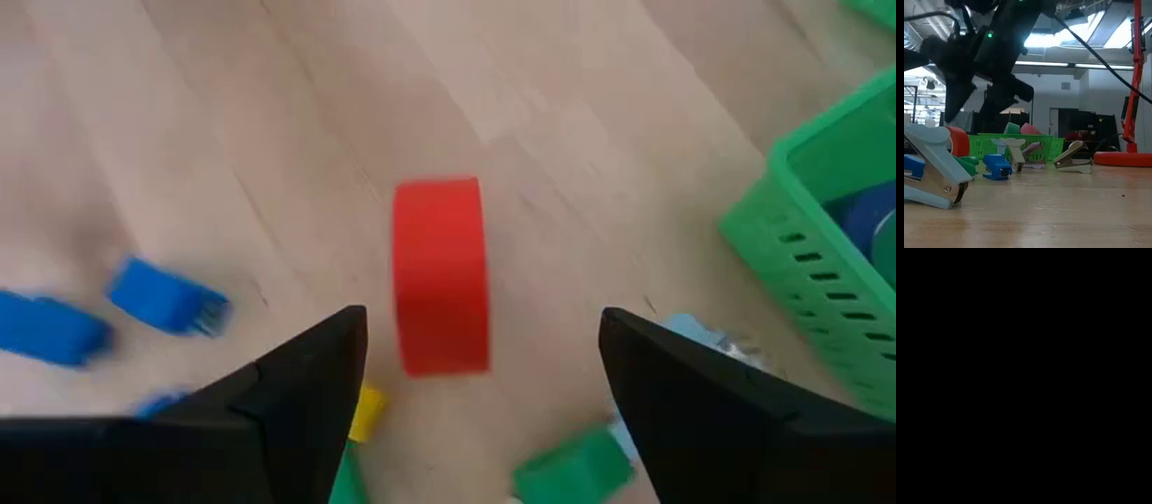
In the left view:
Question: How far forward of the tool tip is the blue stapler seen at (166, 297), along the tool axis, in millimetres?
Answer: The fingertips would draw even with the blue stapler seen at (166, 297) after a forward move of 43 mm.

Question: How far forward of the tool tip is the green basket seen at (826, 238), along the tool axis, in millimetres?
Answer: The fingertips would draw even with the green basket seen at (826, 238) after a forward move of 16 mm.

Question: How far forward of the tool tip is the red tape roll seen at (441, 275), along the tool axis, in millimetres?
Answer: The fingertips would draw even with the red tape roll seen at (441, 275) after a forward move of 12 mm.

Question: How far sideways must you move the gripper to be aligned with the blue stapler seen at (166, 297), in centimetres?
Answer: For the fingers to line up with the blue stapler seen at (166, 297), the hand should shift 10.7 cm to the left.

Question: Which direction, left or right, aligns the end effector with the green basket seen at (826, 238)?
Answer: The side of the gripper that the green basket seen at (826, 238) is on is the right.

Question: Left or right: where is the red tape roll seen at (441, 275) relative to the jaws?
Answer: From the hand's current position, the red tape roll seen at (441, 275) is to the left.

